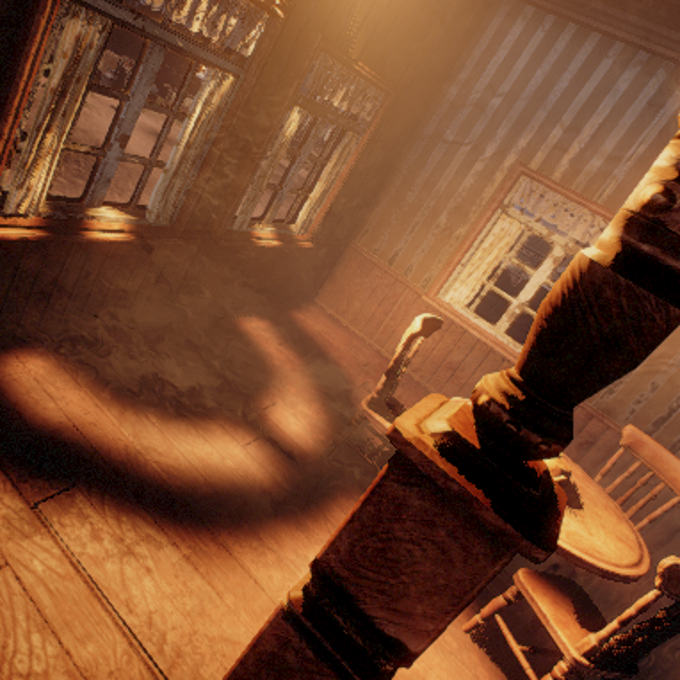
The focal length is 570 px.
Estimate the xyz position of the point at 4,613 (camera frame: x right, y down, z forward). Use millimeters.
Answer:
(-1268, 1027, 2068)

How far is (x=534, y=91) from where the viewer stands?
5.74 metres

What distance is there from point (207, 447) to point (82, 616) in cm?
138

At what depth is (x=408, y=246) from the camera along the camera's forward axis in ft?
21.1

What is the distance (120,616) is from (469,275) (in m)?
4.80

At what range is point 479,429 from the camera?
52.3 inches

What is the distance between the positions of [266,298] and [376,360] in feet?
4.76

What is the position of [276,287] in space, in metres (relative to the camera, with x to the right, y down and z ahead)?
(-0.68, -0.56, 5.85)

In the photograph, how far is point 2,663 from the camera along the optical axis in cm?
194

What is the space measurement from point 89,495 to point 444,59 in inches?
203

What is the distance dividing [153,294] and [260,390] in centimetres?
112

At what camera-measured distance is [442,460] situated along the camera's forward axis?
1252mm

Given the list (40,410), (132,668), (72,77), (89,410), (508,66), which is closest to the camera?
(132,668)

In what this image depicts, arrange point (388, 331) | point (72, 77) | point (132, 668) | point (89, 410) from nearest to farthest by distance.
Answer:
1. point (132, 668)
2. point (72, 77)
3. point (89, 410)
4. point (388, 331)

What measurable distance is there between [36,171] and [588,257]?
2.53 meters

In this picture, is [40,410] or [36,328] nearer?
[40,410]

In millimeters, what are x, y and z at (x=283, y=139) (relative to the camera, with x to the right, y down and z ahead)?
(-437, -1537, 4219)

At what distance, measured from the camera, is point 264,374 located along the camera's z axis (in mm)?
4733

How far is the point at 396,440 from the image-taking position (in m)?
1.27

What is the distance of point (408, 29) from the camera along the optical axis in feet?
15.6

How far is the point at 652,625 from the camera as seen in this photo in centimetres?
296

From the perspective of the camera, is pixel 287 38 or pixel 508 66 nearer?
pixel 287 38

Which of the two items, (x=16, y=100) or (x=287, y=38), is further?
(x=287, y=38)
